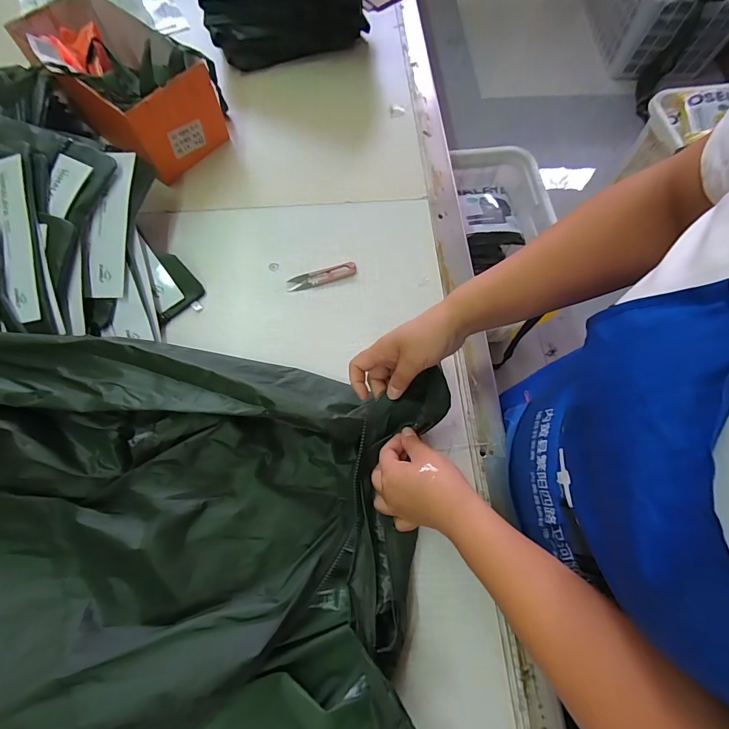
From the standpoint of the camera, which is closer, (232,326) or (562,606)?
(562,606)

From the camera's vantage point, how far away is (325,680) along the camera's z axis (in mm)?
371

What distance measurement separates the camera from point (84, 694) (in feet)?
1.045

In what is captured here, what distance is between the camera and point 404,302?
0.545 metres

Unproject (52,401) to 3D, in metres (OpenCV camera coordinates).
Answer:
(-0.342, 0.041, 0.398)

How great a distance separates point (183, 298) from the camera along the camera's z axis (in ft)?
1.720

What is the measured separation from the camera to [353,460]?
42.3cm

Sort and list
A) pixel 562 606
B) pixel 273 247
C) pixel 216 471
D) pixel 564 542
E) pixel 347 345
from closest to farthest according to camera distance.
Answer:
pixel 562 606 → pixel 564 542 → pixel 216 471 → pixel 347 345 → pixel 273 247

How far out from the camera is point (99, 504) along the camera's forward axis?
1.359ft

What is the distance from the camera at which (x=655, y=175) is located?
0.331m

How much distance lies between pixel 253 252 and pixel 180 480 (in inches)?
13.39

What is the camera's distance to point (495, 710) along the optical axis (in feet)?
1.197

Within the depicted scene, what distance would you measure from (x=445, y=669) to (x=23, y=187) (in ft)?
2.463

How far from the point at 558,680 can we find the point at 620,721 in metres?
0.034

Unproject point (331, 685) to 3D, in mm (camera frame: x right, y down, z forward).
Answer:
(-34, 328, 368)

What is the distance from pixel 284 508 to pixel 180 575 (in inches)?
4.81

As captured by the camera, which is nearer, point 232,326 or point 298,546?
point 298,546

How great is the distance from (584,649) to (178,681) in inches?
13.32

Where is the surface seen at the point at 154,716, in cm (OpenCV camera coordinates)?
(-18.6, 31.0, 31.2)

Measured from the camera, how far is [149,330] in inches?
19.58

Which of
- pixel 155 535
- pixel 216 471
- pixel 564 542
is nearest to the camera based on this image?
pixel 564 542

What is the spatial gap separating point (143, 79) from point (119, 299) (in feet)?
1.141

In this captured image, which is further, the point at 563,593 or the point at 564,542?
the point at 564,542
